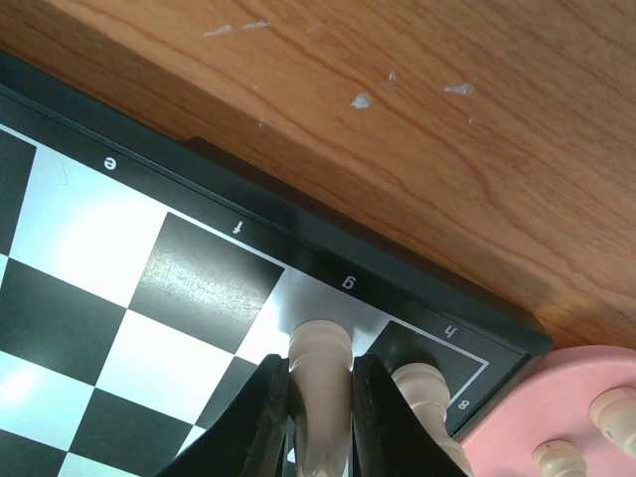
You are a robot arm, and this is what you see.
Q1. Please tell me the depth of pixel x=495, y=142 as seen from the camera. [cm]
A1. ~10.2 centimeters

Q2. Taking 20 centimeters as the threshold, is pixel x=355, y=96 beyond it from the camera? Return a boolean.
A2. false

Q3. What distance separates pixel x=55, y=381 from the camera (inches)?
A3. ~4.5 inches

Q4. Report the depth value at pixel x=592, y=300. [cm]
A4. ~12.0 centimeters

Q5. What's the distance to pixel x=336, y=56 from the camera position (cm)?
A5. ~9.4 centimeters

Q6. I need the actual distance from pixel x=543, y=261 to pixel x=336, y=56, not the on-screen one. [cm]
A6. ~8.4 centimeters

